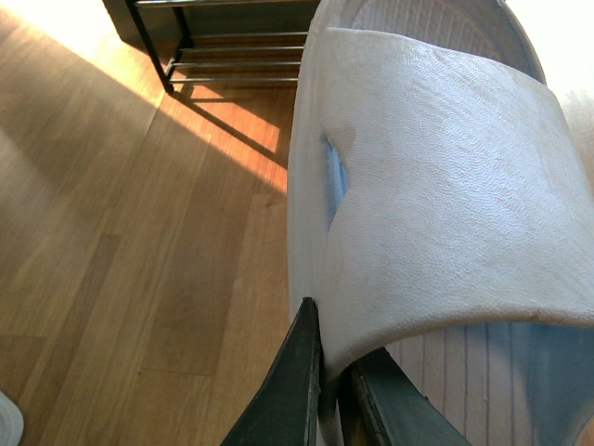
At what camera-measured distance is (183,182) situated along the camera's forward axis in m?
0.679

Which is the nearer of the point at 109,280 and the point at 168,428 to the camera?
the point at 168,428

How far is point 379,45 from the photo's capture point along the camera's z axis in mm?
96

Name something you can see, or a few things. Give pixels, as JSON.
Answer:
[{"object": "rack", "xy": [233, 47]}]

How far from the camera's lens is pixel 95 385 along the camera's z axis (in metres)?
0.513

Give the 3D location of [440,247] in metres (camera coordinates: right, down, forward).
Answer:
(0.025, 0.004, 0.064)

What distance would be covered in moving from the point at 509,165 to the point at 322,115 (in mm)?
47

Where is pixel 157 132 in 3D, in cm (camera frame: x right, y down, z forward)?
(-28.4, -19.3, 74.8)

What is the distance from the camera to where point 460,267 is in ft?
0.205

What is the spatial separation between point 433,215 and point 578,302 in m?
0.028

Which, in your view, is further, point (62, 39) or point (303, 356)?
point (62, 39)

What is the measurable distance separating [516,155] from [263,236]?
1.795 feet

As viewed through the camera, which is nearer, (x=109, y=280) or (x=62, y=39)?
(x=109, y=280)

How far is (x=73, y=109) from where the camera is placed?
2.630 ft

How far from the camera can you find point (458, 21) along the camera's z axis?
5.49 inches

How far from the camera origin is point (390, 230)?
6.9cm

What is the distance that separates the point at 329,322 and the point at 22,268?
0.711 metres

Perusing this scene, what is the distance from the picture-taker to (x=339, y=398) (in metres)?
0.079
